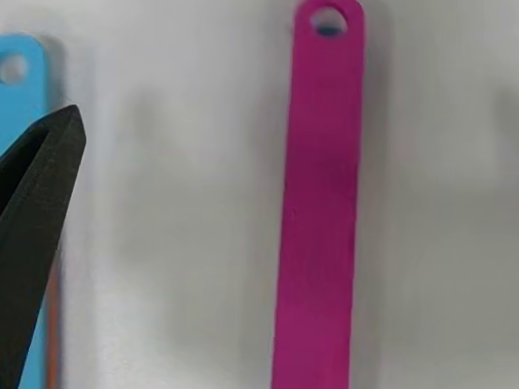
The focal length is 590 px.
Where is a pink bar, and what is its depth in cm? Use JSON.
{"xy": [323, 142], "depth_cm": 15.4}
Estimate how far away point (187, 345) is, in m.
0.16
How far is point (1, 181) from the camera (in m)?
0.10
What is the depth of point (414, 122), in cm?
16.6
